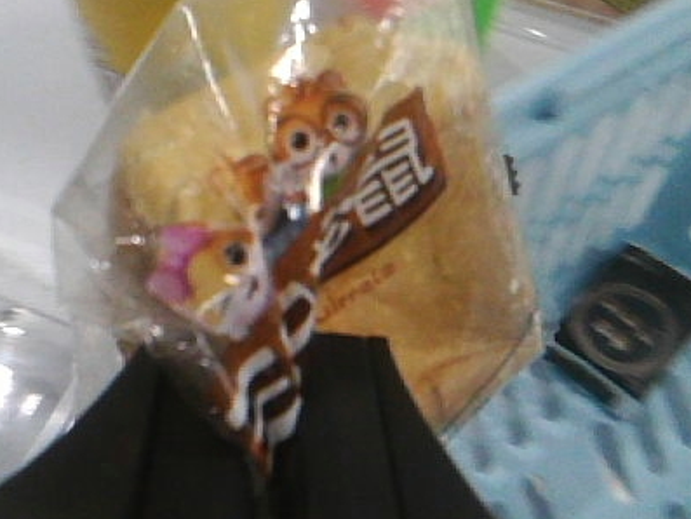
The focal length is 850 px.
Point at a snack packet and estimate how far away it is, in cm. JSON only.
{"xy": [293, 175], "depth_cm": 10.8}
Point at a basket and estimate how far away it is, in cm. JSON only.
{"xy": [672, 518], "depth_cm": 39.0}
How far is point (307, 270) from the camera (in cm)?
10.5
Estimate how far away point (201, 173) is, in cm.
10.7
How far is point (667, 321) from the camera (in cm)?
41.4
